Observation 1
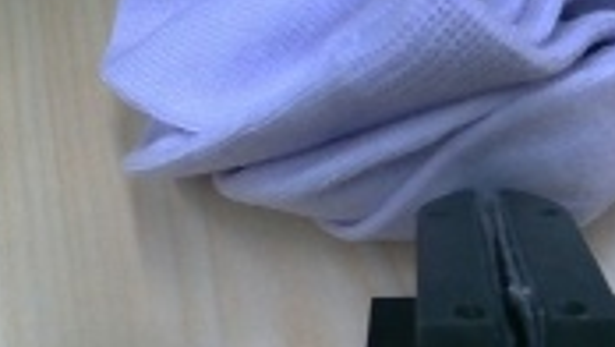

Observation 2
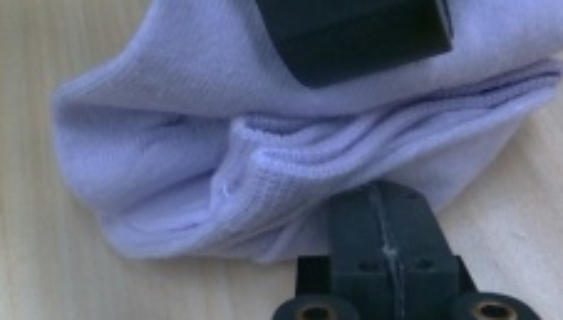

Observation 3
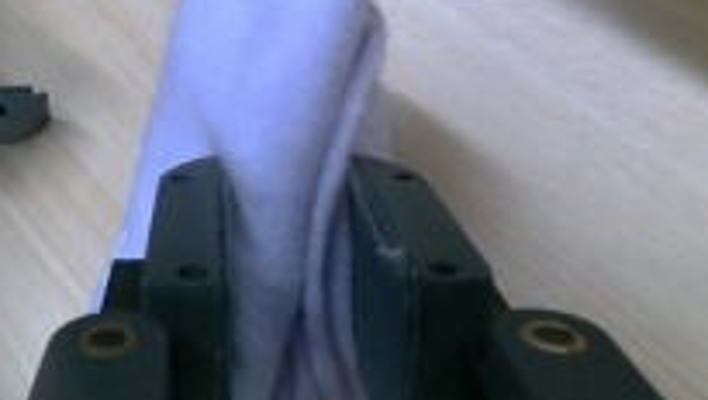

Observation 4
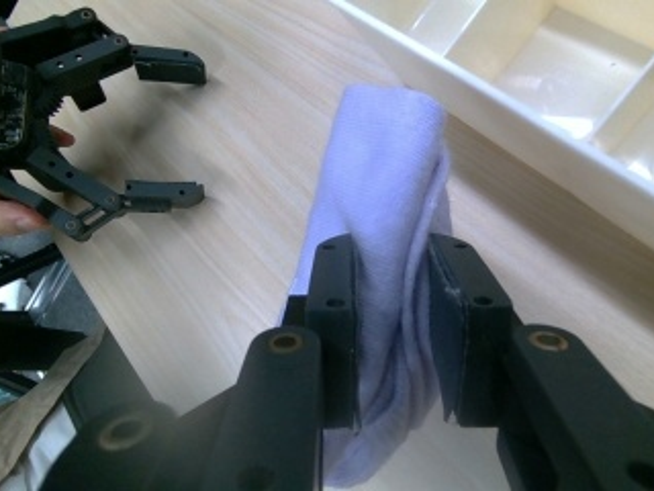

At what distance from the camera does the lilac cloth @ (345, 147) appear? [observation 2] Close to 3.8 inches.
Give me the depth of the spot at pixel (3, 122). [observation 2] Maybe 5.8 inches.
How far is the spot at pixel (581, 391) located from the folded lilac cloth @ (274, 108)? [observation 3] Roughly 2.1 inches in a straight line.
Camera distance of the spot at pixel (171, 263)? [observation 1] 4.9 inches or so.
